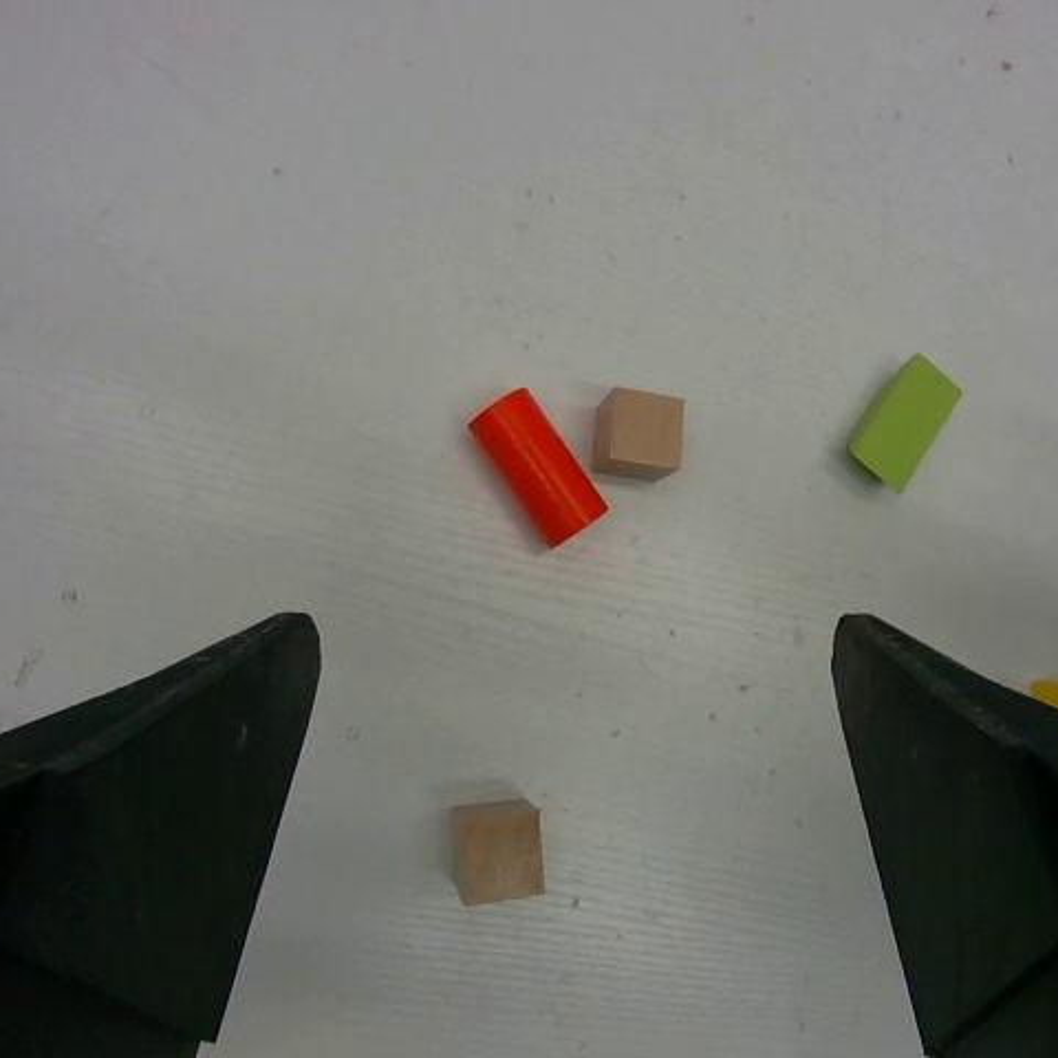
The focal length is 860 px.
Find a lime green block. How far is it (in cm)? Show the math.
Position in the image: (904, 417)
Opposite edges: (875, 401), (933, 437)
Apparent size = sqrt((933 - 875)^2 + (437 - 401)^2) = 68 px
Physical size ≈ 2.7 cm
Depth = focal length * physical size / apparent size = 860 * 2.7 / 68 = 34.1 cm
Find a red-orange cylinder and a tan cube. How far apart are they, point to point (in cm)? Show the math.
Red-orange cylinder: at (514, 430), depth ≈ 27.7 cm
Tan cube: at (635, 424), depth ≈ 28.6 cm
Offset across the image ≈ 3.9 cm
Depth offset = 28.6 - 27.7 = 0.9 cm
Distance = sqrt(offset across the image^2 + depth offset^2) = sqrt(3.9^2 + 0.9^2) = 4.0 cm
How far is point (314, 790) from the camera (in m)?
0.263
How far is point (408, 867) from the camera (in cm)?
26.7
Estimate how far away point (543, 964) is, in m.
0.274
